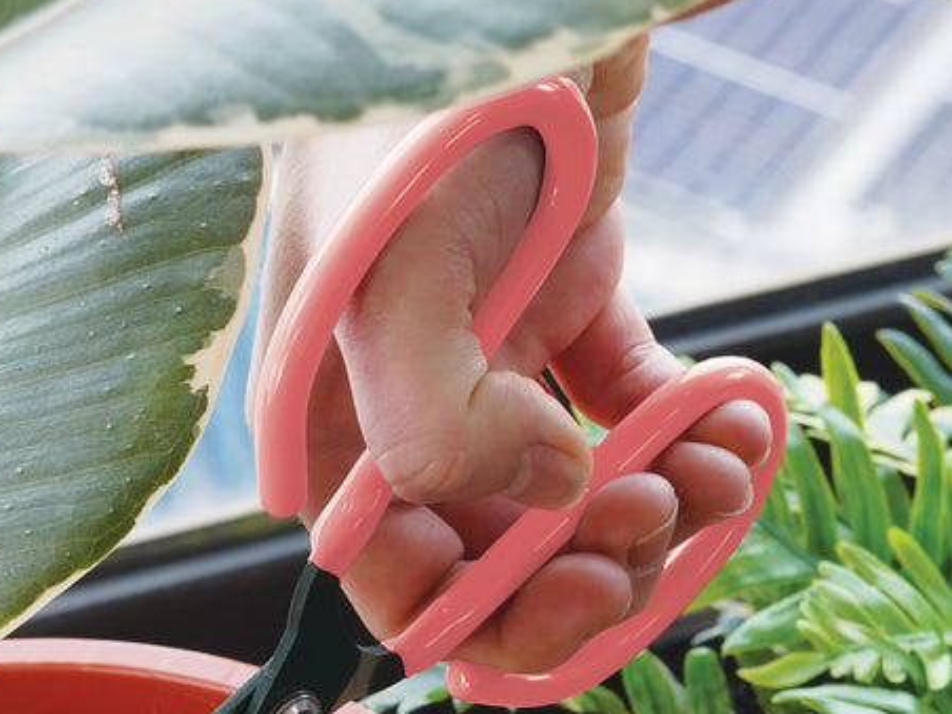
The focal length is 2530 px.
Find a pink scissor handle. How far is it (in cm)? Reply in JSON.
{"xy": [357, 264], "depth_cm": 39.8}
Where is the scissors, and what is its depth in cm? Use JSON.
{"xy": [323, 616], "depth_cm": 46.4}
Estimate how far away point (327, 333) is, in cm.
40.7
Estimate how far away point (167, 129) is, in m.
0.29
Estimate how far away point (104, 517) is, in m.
0.42
